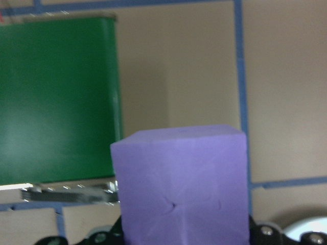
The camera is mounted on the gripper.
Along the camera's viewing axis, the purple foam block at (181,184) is 10.9 centimetres out.
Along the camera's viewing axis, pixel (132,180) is 11.0 centimetres out.
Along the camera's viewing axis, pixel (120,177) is 11.0 centimetres out.
